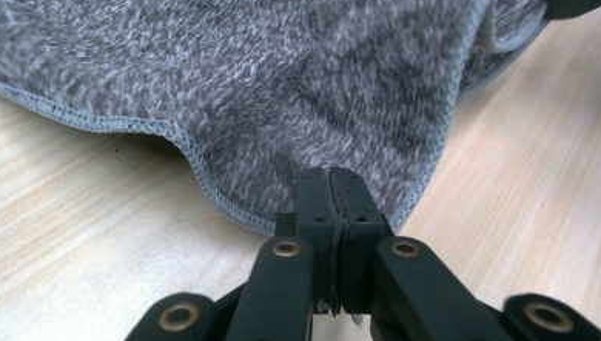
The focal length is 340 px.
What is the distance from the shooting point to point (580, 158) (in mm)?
198

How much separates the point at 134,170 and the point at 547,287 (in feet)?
0.603

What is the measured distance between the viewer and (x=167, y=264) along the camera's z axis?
0.114 metres

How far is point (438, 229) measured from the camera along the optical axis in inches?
5.89

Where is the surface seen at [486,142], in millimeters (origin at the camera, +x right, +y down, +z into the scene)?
(101, -15, 183)

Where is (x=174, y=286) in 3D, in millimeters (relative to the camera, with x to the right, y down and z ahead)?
(-43, 39, 112)

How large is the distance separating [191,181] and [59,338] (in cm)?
6.4

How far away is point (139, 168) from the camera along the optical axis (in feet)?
0.416

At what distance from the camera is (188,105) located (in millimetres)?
104

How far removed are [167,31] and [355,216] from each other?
11.4 centimetres

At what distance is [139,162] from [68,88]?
0.036m

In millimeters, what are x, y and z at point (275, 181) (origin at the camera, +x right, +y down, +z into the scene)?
(-8, 3, 106)

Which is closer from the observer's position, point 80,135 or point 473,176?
point 80,135

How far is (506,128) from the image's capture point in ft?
0.633

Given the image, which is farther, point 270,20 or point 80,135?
point 270,20

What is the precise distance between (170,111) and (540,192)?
0.185m

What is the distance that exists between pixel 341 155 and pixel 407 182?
0.081 ft

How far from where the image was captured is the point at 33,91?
103mm

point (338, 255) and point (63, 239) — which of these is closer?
point (338, 255)

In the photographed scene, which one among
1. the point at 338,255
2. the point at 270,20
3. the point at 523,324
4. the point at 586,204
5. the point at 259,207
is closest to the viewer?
the point at 523,324

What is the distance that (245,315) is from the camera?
0.174 feet

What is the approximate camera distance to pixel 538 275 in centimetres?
15.2

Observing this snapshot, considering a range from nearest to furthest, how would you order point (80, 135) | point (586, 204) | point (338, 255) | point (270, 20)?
point (338, 255), point (80, 135), point (270, 20), point (586, 204)
